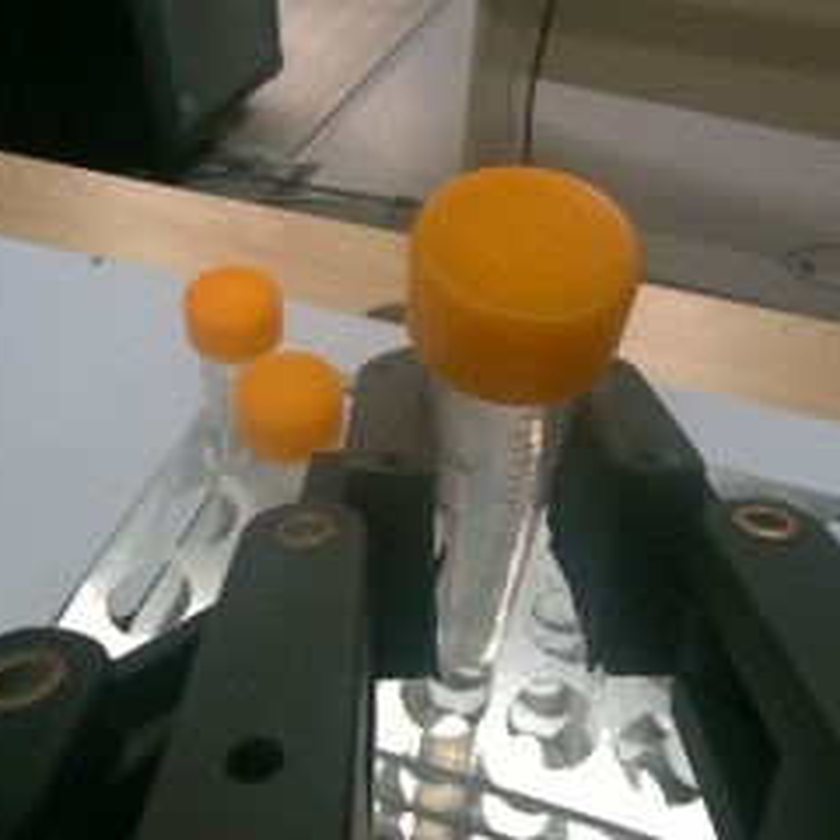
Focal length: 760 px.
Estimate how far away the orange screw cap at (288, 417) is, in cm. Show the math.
Actual span ≈ 2.2 cm
Endpoints: (288, 351), (288, 460)
Apparent span = 460 − 351 = 109 px
Depth = focal length × actual span ÷ apparent span = 760 × 2.2 ÷ 109 = 15.3 cm
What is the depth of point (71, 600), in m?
0.169
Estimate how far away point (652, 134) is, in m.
2.042
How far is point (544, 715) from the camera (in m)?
0.158
